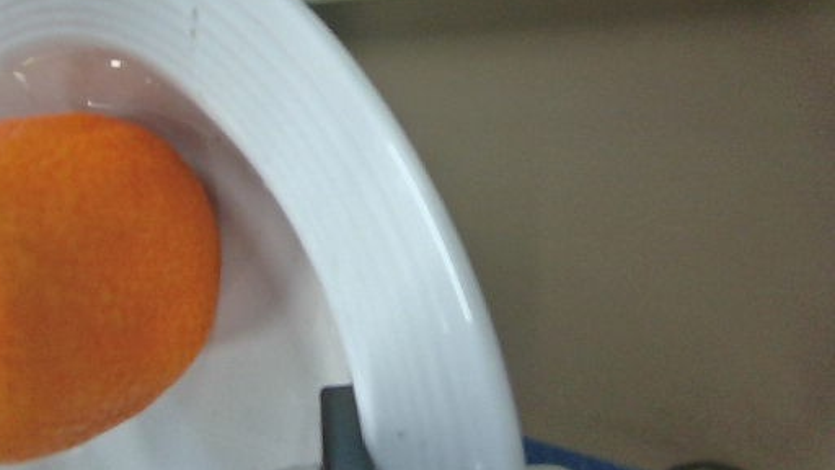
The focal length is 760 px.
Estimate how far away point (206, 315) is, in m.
0.179
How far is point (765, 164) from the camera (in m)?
0.166
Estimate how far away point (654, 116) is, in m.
0.180
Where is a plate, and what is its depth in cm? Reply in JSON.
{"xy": [72, 2], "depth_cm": 15.6}
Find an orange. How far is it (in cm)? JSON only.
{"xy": [25, 263], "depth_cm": 14.9}
